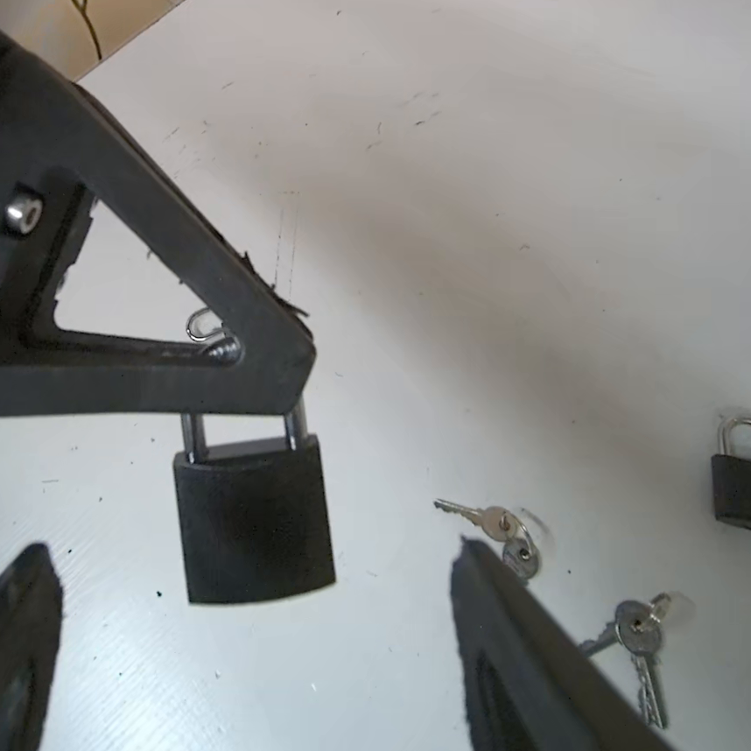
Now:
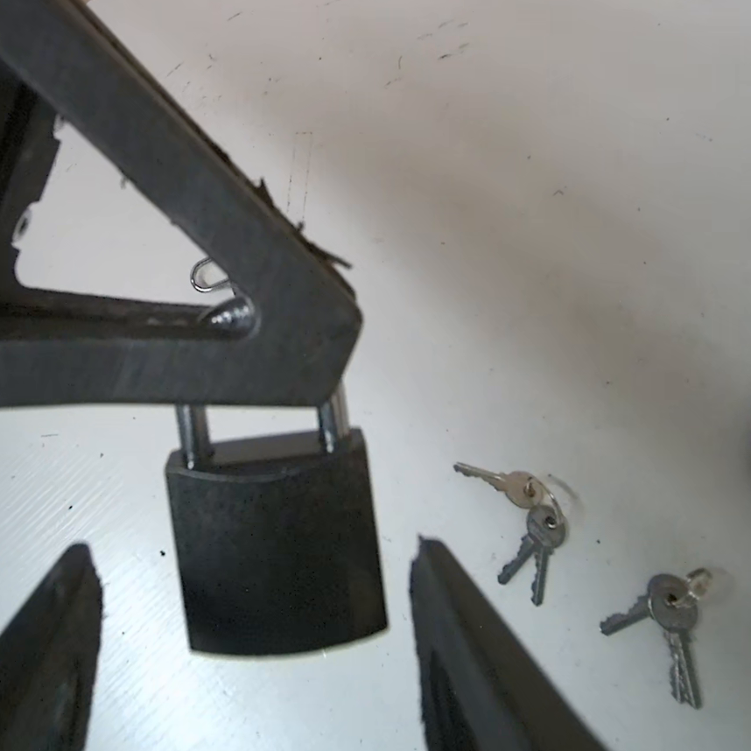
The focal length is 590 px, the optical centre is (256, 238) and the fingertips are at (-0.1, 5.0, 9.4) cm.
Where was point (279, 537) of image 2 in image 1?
[255, 512]
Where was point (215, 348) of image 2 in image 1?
[212, 373]
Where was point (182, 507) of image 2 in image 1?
[185, 492]
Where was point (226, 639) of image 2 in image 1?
[216, 589]
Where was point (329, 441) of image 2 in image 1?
[293, 442]
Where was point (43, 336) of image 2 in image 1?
[92, 363]
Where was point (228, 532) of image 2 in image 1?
[219, 509]
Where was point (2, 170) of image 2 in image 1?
[58, 244]
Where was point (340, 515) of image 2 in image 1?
[301, 496]
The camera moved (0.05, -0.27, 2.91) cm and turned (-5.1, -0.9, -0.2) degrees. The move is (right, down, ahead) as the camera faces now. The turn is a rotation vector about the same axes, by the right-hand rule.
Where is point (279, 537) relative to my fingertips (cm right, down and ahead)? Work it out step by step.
In image 1: (255, 512)
Lens distortion: small
With the camera's turn undone = (255, 512) rotated by (5.1, 0.9, 0.2) degrees = (263, 451)
Shift in y = 451 − 537 = -86 px
Pixels from centre = 451 − 238 = 213 px
Depth = (focal length × move down − pixels from centre × move ahead) ÷ shift = (590 × (-0.27) − 213 × 2.91) ÷ (-86) = (-159.3 − 619.83) ÷ (-86) = -779.13 ÷ (-86) = 9.1 cm
Right of the camera ≈ 0.4 cm
Down from the camera ≈ 4.3 cm
Offset = (right, down, depth) − fingertips = (0.4, 4.3, 9.1) − (-0.1, 5.0, 9.4) = (0.5, -0.7, -0.3) cm
Is that point where the fingertips would close? yes
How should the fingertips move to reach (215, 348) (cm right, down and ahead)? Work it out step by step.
In image 1: (212, 373)
Lens distortion: small, but non-square pixels can throw off triangulation
Estimated depth ≈ 8.2 cm
Right of the camera = (x − centre x) × depth ÷ focal length = (215 − 256) × 8.2 ÷ 590 = -0.6 cm
Down from the camera = (y − centre y) × depth ÷ focal length = (348 − 238) × 8.2 ÷ 590 = 1.5 cm
Offset = (right, down, depth) − fingertips = (-0.6, 1.5, 8.2) − (-0.1, 5.0, 9.4) = (-0.5, -3.5, -1.2) cm
Is that point where the fingertips would close? no
